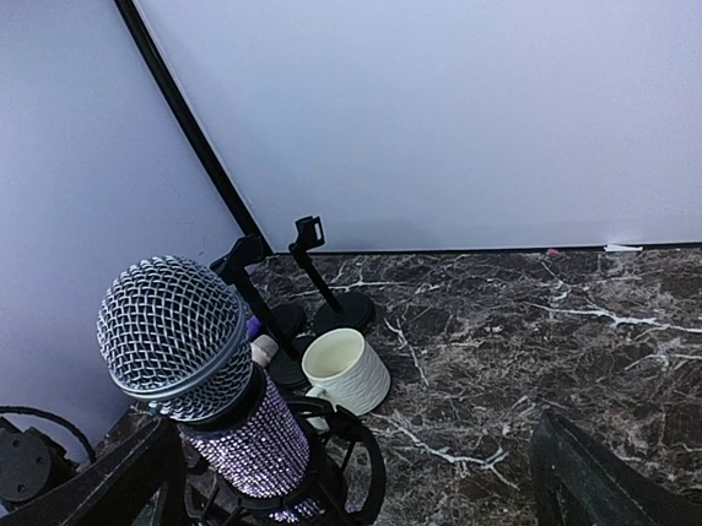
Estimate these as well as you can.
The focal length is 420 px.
<question>sideways offset the microphone @ column 173, row 335 vs gripper
(Unit: cm) Format: JSON Use signs: + is left.</question>
<answer>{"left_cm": 5.6}</answer>
<question>the white mug @ column 347, row 373 less than 90 centimetres from the end effector fingertips
Format: JSON</question>
<answer>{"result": true}</answer>
<question>Project the fingertip-to-microphone @ column 173, row 335 vector onto the approach axis: how long is it, in cm? Format: JSON</question>
<answer>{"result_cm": 2.9}</answer>
